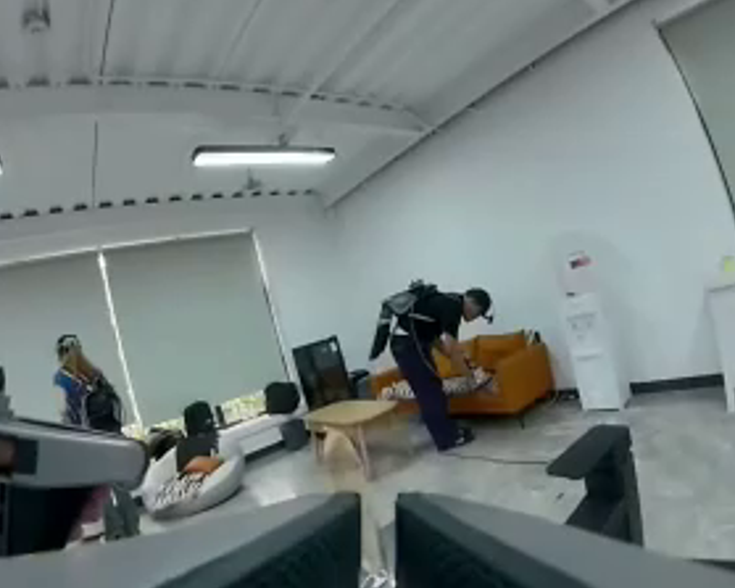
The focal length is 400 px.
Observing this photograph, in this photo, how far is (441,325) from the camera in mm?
2709

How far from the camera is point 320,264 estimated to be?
16.775ft

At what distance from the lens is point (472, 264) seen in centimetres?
364.9

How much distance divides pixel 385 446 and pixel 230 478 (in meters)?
1.361

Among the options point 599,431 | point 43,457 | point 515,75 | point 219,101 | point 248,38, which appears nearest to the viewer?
point 43,457

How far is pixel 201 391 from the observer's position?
4126 millimetres

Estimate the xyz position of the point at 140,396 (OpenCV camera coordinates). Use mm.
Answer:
(-2379, 1067, 3775)

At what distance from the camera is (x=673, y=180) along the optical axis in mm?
2240

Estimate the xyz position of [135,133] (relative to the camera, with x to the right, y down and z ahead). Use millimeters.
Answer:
(-1738, -1208, 2635)

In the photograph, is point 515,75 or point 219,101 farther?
point 515,75

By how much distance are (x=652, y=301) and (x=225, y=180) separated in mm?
4088

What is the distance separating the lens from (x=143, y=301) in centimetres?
394.1

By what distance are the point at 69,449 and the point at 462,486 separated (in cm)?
239.0

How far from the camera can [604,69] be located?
2431 mm

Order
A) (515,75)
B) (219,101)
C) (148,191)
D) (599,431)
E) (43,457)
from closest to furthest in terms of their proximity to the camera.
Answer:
(43,457) < (599,431) < (219,101) < (515,75) < (148,191)

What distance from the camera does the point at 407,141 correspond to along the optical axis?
3.826 metres

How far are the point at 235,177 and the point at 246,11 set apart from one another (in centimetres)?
232.2

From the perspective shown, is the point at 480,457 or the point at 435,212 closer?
the point at 480,457

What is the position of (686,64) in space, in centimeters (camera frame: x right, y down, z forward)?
(214.7, -157.4, 202.4)

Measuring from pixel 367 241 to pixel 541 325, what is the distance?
91.29 inches

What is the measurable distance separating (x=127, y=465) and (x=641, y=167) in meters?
3.167

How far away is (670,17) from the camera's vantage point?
198.4cm

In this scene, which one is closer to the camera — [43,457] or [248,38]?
[43,457]
